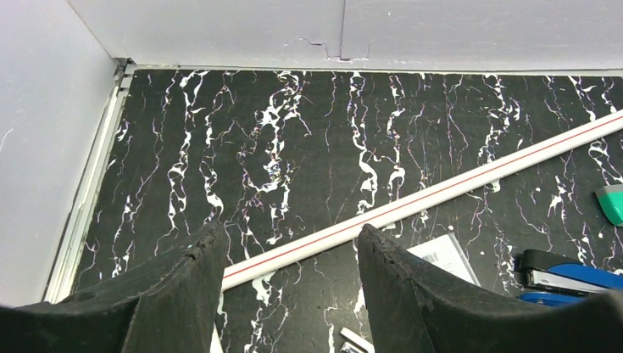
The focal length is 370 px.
[request] How far is the white card at <443, 255> from where the picture was taken?
A) 18.5 in
B) 10.5 in
[reply] A)
[request] Where along the depth axis is the red-striped pipe at <452, 187>, counting from the camera?
A) 42.4 in
B) 93.2 in
C) 19.3 in
[reply] C)
[request] Roughly how far is the white card at <443, 255> from the marbled table at <291, 234> in the actual scene?
A) 4.4 in
B) 7.8 in
[reply] B)
